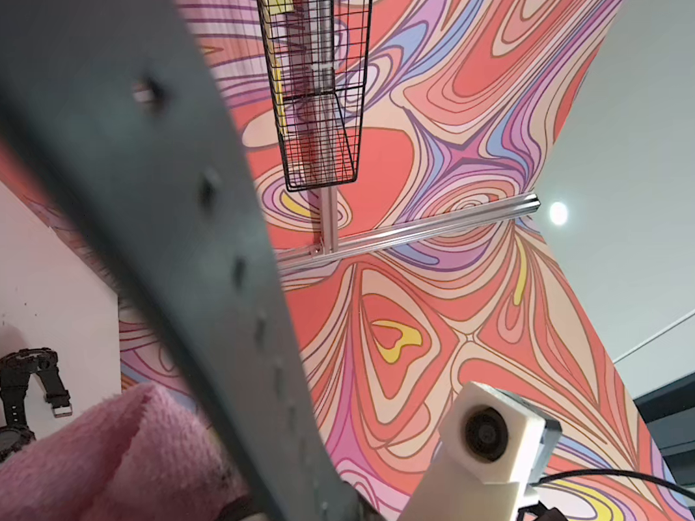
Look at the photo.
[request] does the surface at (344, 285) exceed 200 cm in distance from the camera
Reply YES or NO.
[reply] NO.
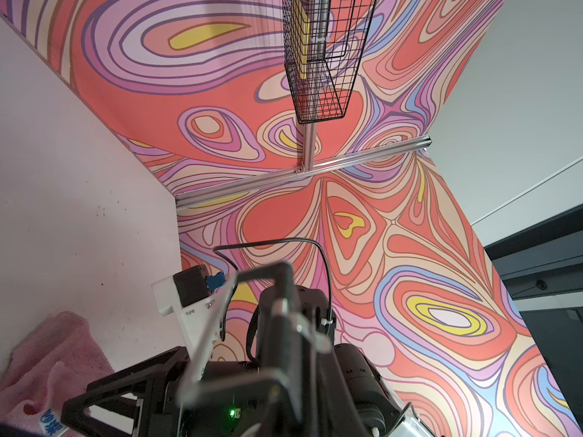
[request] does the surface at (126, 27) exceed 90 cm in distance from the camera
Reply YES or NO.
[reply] NO.
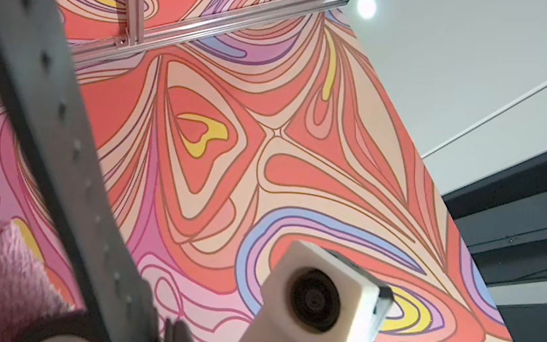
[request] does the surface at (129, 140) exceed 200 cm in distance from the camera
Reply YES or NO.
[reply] NO.
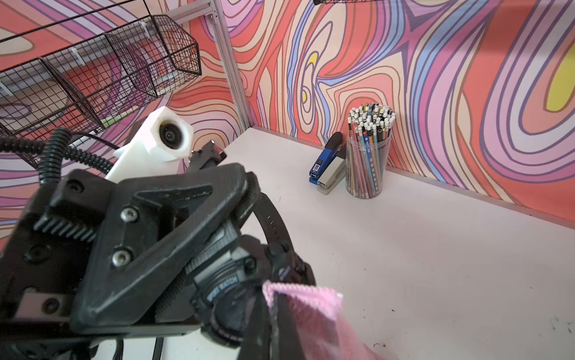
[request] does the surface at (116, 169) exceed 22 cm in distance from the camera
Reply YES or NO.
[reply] NO.
